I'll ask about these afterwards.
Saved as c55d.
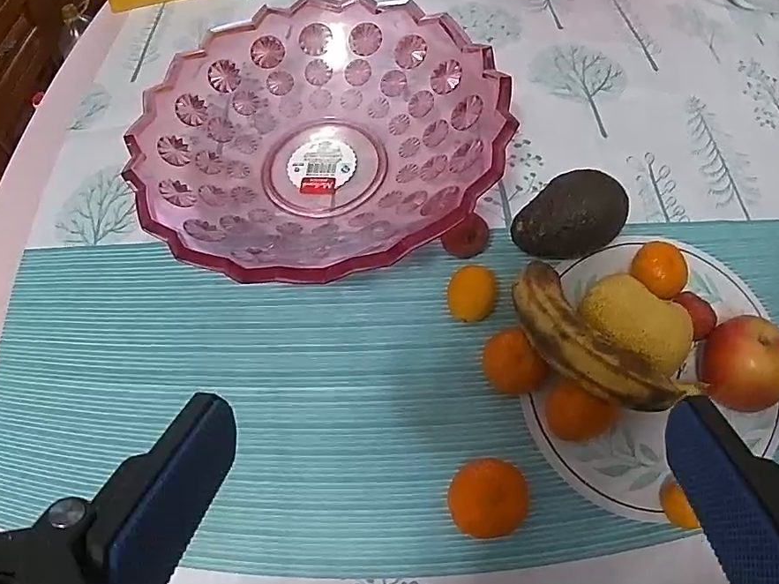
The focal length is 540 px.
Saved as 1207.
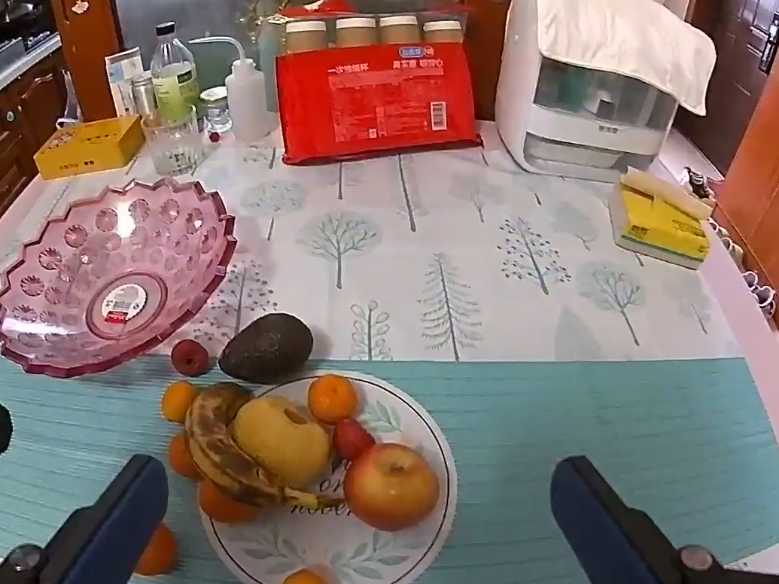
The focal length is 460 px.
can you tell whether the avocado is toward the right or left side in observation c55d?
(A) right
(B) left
A
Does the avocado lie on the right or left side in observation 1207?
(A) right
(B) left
B
